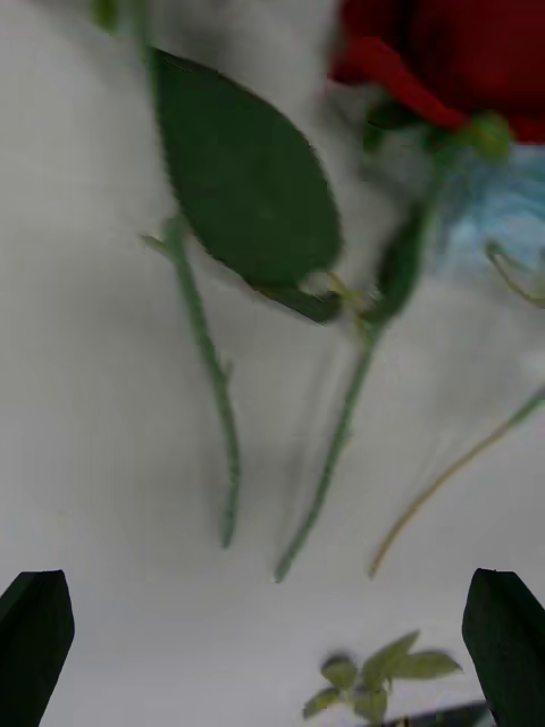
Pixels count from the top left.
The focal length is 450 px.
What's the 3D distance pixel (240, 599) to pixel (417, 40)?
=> Roughly 28.1cm
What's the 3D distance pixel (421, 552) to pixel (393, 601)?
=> Roughly 5.2cm
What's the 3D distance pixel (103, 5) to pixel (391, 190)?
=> Roughly 11.0cm
